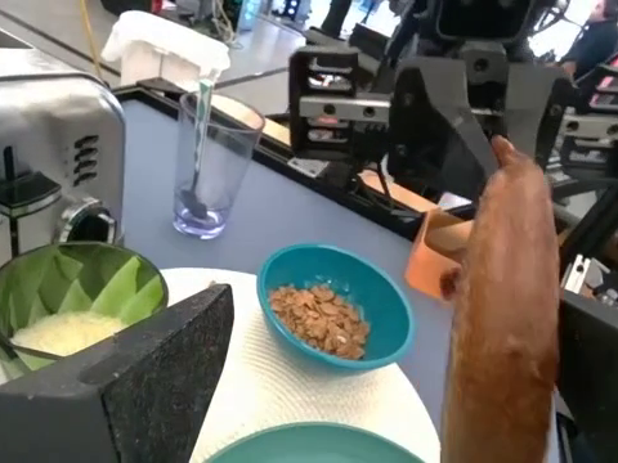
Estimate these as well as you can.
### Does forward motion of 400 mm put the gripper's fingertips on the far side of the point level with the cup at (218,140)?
yep

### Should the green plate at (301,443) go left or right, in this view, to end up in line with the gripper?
right

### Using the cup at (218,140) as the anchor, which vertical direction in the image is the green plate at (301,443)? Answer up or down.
down

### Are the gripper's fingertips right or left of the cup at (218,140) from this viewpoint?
right

